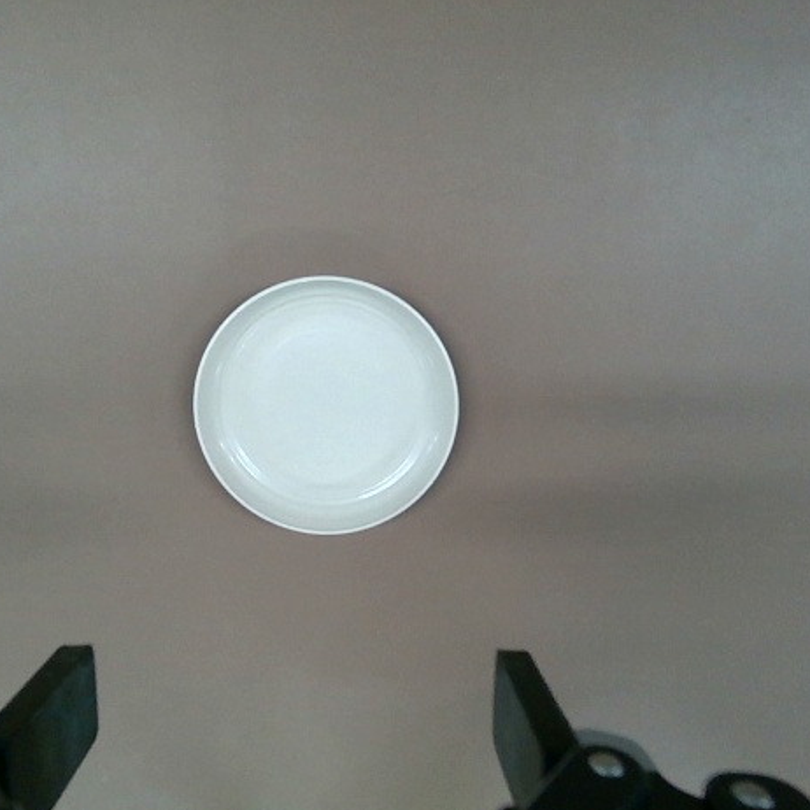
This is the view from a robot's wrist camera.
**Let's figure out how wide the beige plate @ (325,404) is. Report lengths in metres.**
I'd say 0.200 metres.

